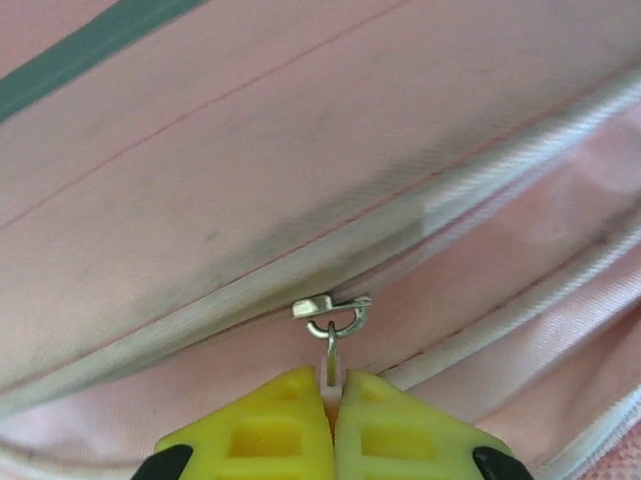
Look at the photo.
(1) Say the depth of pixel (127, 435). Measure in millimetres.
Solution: Roughly 111 mm.
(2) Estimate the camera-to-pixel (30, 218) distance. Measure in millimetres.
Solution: Roughly 111 mm.
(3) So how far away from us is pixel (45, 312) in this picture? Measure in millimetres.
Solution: Roughly 107 mm.
